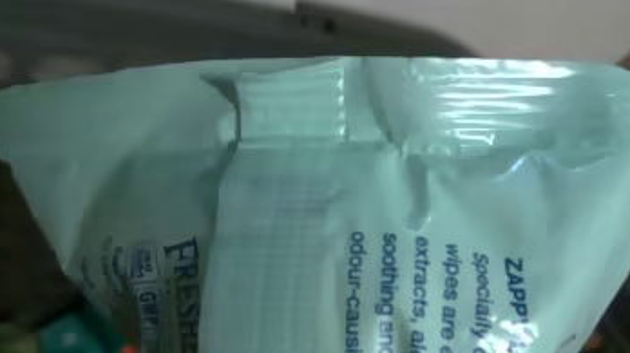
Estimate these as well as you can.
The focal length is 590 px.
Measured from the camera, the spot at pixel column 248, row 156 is 0.063 meters away.
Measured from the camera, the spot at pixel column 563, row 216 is 0.063 meters away.
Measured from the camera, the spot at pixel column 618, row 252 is 0.066 meters away.
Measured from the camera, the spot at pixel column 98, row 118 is 0.075 meters away.
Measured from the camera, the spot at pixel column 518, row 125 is 0.065 meters away.
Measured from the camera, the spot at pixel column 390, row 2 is 0.562 meters away.
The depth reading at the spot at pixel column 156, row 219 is 0.066 meters.
